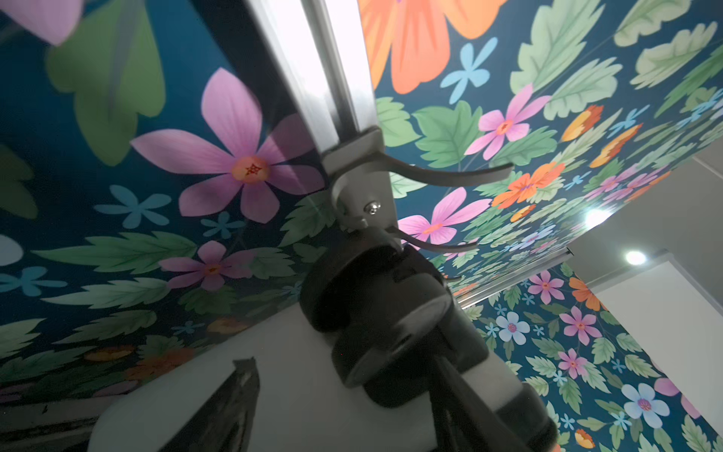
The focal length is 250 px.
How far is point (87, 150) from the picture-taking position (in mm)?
112

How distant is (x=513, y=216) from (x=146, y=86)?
1.377 ft

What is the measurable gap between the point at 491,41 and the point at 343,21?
101mm

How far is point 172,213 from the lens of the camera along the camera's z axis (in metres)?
0.16

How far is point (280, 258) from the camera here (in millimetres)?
246

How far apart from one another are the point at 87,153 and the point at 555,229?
67.8 cm

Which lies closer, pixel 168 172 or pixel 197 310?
pixel 168 172

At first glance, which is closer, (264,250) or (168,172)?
(168,172)

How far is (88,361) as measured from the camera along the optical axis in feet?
0.84

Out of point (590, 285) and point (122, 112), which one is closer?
point (122, 112)

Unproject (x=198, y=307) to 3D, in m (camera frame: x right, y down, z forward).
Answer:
(-0.156, 0.078, 0.259)

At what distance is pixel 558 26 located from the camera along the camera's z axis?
0.15m

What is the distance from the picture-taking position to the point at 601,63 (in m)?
0.18

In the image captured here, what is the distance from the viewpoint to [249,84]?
11.6 centimetres

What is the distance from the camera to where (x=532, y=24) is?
0.14 m

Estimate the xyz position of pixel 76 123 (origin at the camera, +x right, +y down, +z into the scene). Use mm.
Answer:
(-112, -40, 103)

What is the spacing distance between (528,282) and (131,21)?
981mm

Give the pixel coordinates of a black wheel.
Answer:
[372,298]
